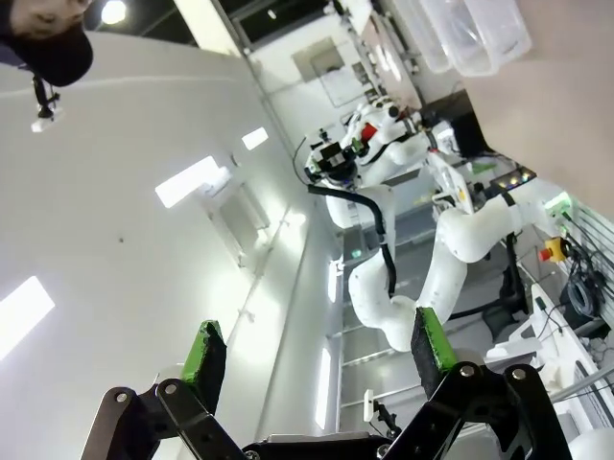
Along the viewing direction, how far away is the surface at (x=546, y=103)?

~49.7 centimetres

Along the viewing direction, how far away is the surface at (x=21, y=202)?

~111.8 centimetres

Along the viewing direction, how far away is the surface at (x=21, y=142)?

~118.0 centimetres

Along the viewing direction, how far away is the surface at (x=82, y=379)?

~110.0 centimetres

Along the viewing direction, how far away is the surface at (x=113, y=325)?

~135.5 centimetres

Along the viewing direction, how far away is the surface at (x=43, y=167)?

~128.1 centimetres

